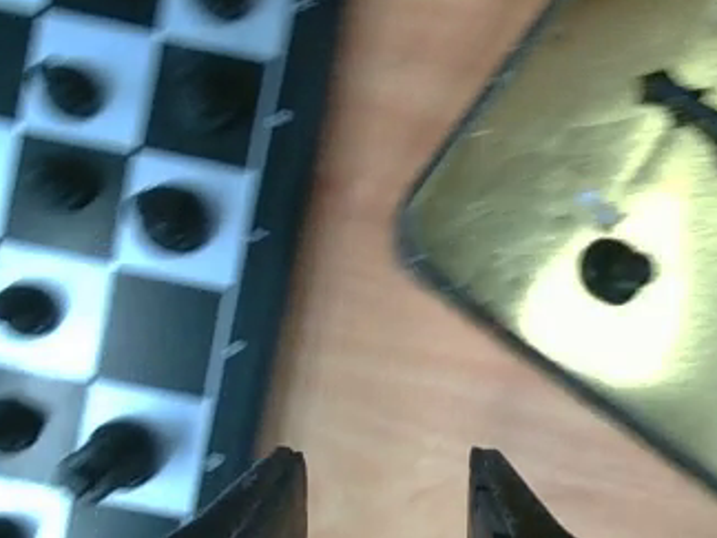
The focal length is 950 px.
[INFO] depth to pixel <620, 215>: 0.27 m
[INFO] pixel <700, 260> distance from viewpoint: 0.27 m
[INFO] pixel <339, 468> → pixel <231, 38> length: 0.12 m
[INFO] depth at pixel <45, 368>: 0.26 m
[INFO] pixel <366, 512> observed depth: 0.28 m
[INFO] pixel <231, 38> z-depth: 0.27 m
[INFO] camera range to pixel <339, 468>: 0.28 m
